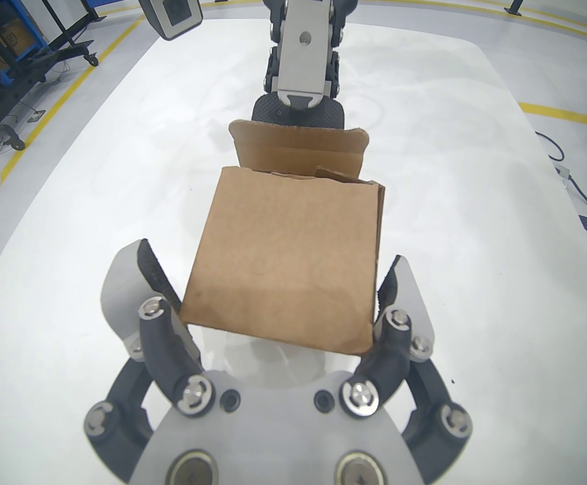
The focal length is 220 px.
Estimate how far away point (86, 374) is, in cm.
15.1
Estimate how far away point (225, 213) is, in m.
0.111
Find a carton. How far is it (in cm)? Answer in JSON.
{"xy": [294, 230], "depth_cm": 10.5}
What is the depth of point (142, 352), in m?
0.076
